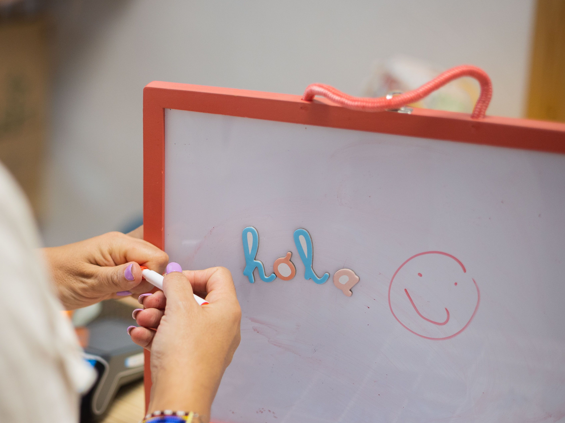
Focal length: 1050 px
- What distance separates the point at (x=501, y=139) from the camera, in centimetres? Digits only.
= 82.5
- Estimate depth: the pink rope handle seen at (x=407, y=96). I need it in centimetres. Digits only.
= 84.2
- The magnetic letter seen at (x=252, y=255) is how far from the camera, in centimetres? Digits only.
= 93.8
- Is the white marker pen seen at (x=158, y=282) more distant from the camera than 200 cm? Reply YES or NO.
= NO
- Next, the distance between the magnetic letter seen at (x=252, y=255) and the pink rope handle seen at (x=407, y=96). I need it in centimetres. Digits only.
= 19.6
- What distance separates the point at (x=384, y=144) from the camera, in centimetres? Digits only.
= 86.3
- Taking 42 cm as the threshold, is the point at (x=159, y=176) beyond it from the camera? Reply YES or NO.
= YES
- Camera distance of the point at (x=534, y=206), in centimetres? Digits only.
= 83.6
